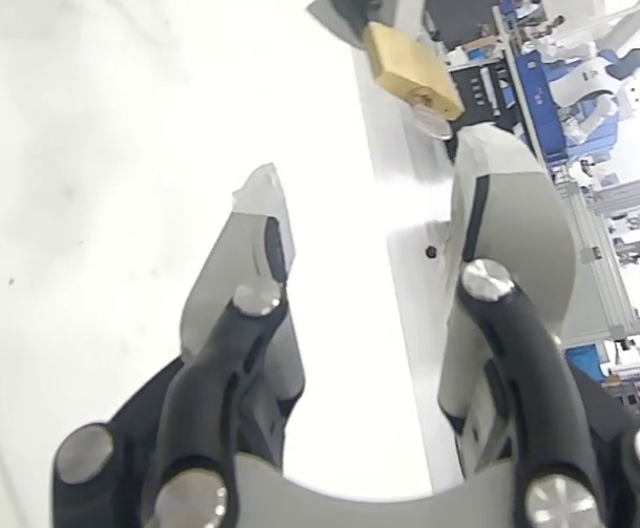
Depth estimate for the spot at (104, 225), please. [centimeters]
That's 31.0 cm.
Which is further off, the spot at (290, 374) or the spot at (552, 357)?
That would be the spot at (290, 374).
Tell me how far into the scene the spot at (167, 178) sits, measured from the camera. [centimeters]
About 35.9 cm from the camera.
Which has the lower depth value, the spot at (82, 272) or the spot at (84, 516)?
That's the spot at (84, 516).
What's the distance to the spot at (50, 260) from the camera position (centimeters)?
Maybe 28.0 cm.
